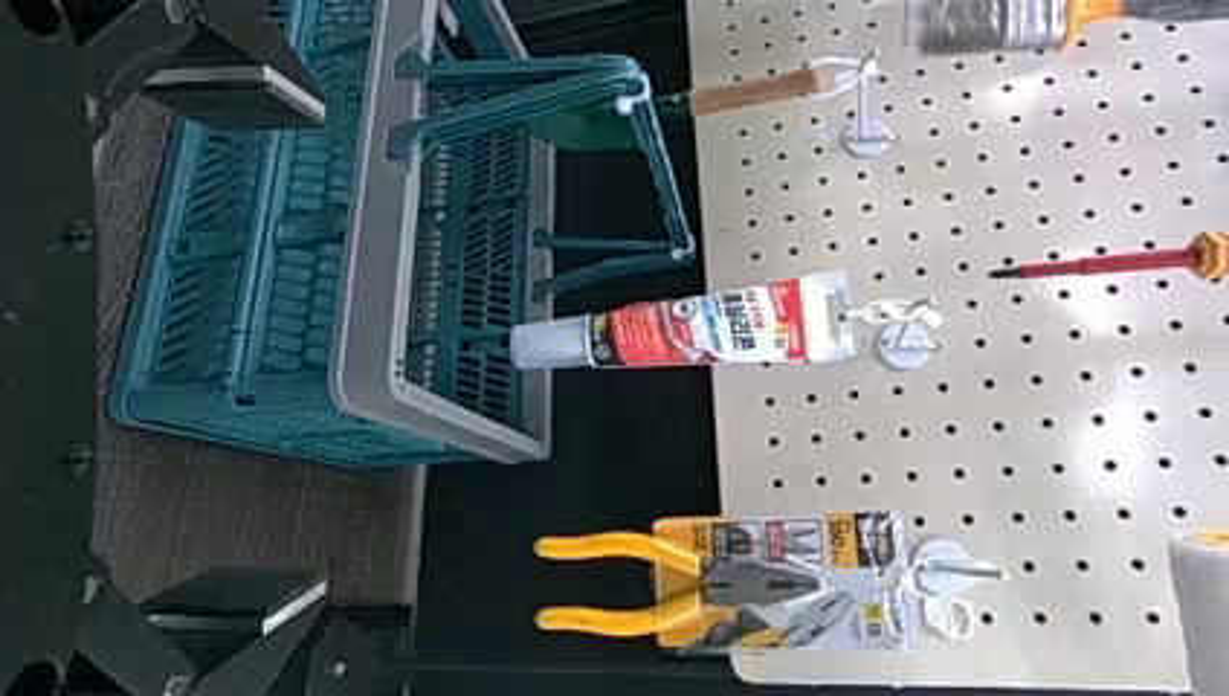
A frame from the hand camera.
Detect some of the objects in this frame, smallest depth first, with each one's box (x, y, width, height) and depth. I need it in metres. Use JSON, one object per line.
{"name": "yellow-handled pliers", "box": [533, 534, 287, 104], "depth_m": 0.351}
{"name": "teal plastic basket", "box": [107, 0, 423, 470], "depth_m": 0.360}
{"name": "silicone sealant tube", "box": [510, 270, 345, 101], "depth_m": 0.374}
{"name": "white pegboard hook", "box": [846, 296, 99, 75], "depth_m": 0.443}
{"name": "white pegboard hook", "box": [843, 46, 53, 114], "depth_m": 0.501}

